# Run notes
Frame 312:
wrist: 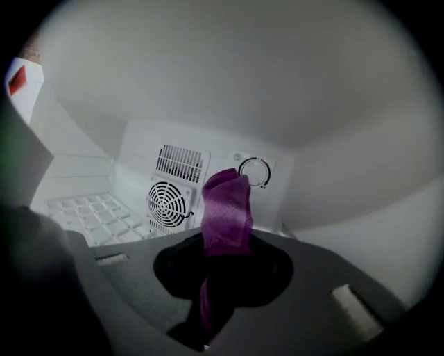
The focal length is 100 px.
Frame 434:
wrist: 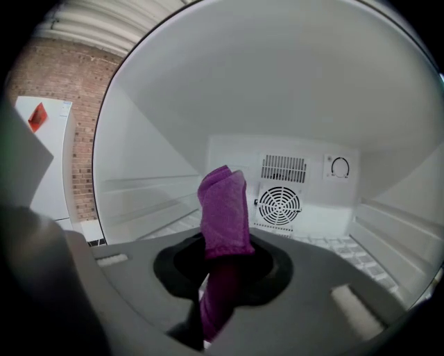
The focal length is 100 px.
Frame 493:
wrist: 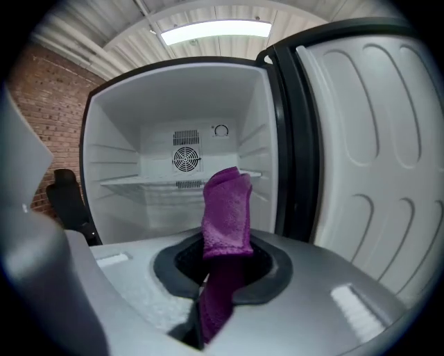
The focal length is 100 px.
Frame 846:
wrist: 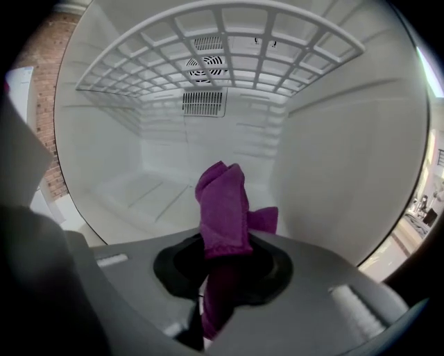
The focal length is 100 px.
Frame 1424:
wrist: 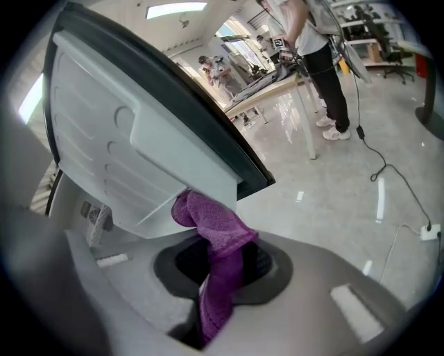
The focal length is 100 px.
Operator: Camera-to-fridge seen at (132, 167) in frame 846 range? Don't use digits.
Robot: Twenty-three centimetres.
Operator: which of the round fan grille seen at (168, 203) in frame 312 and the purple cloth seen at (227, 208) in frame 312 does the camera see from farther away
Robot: The round fan grille.
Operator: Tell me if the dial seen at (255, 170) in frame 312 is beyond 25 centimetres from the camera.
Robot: No.
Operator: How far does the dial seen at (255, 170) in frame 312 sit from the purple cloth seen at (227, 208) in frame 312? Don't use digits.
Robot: Seven centimetres.
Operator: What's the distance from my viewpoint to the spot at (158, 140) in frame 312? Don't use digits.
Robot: Fifteen centimetres.
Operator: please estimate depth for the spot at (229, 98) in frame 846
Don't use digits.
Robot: Eighteen centimetres.
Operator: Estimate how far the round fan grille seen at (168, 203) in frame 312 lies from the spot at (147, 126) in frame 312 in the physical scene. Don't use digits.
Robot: Fourteen centimetres.
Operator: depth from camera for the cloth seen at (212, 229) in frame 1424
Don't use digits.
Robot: Eight centimetres.
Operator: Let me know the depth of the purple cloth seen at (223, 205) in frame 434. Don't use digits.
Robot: Nine centimetres.
